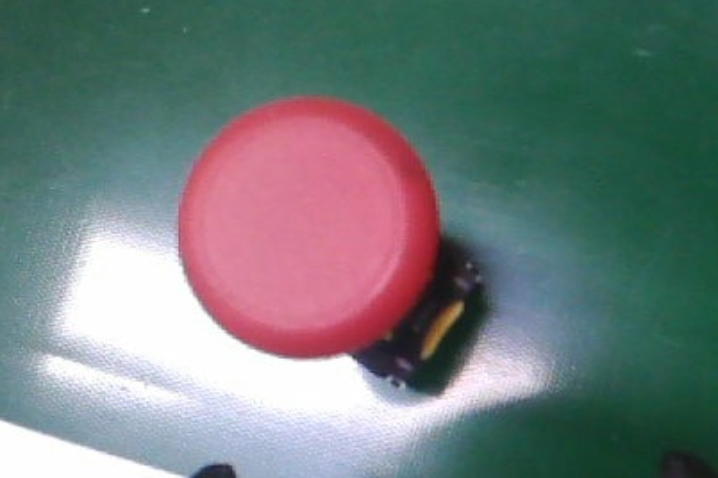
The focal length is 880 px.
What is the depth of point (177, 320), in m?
0.202
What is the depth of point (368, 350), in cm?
16.7
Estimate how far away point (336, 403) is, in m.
0.197
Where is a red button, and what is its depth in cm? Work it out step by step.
Location: (309, 209)
Endpoints: (179, 226), (438, 226)
Span in pixels = 438 - 179 = 259 px
Real span ~ 3.6 cm
Distance from the camera = focal length * real span / span in pixels = 880 * 3.6 / 259 = 12.2 cm
